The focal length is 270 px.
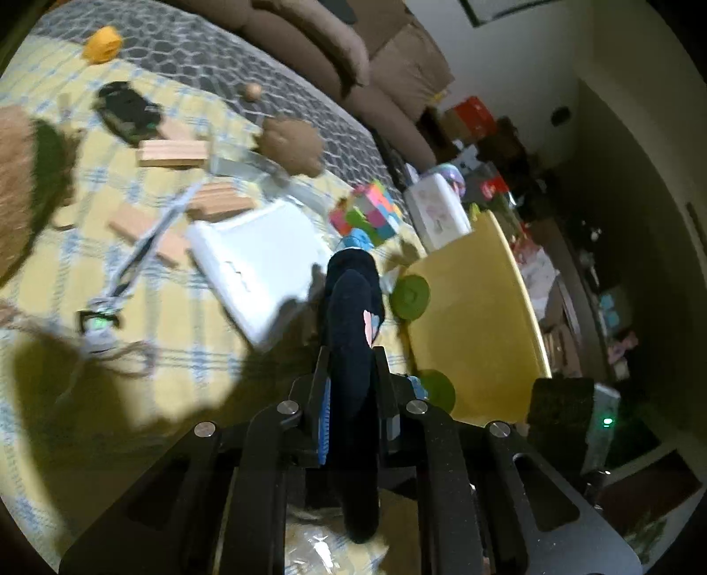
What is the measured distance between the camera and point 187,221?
143 mm

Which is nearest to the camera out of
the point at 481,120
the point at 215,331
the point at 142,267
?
the point at 142,267

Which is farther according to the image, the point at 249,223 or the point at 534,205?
the point at 534,205

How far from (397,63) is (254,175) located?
1537 mm

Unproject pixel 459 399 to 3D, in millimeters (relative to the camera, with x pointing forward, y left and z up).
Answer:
(246, -110, -116)

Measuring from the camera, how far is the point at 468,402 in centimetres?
24.0

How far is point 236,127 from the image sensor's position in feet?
0.707

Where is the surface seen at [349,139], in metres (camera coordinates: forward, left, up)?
(0.452, 0.003, 0.267)

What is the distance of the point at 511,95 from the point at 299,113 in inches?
100.74

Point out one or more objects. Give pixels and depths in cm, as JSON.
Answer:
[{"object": "yellow cloth", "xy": [185, 318], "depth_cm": 12.8}, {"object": "yellow bin", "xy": [477, 318], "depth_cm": 24.8}, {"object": "black pouch", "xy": [353, 318], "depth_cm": 11.7}]

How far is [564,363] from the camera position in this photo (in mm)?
520

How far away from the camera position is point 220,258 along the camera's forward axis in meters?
0.146

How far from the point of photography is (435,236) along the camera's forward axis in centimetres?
49.9

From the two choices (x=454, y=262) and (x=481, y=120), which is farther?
(x=481, y=120)

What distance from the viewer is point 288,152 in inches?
7.85

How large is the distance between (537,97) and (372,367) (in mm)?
3077

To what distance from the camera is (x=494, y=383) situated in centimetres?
22.4

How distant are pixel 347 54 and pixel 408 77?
78.8cm
